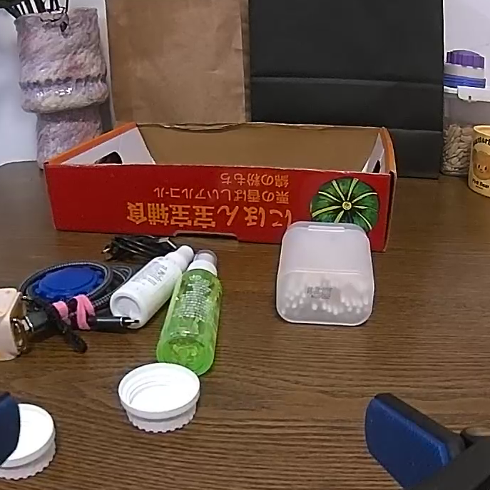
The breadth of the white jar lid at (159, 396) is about 4.0 centimeters.
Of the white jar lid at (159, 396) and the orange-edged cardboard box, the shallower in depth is the white jar lid.
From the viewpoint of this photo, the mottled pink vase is 70.0 centimeters away.
